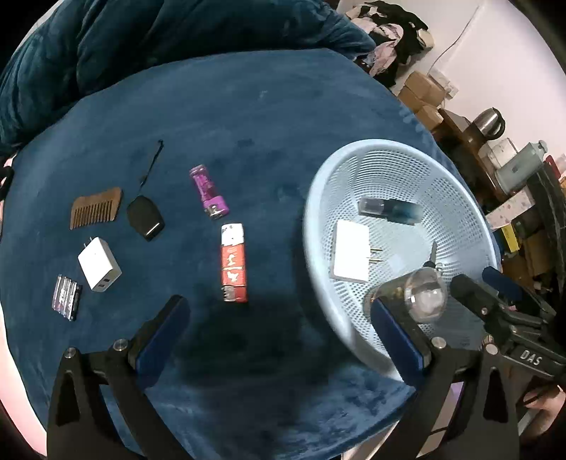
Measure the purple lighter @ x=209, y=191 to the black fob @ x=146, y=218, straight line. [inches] approx. 3.2 in
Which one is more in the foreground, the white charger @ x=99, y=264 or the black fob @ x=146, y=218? the white charger
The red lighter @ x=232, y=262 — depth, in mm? approx. 210 mm
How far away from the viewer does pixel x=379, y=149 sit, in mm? approx. 223 mm
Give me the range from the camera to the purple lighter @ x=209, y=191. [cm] approx. 23.8 cm
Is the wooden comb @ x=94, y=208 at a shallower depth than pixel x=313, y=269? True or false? false
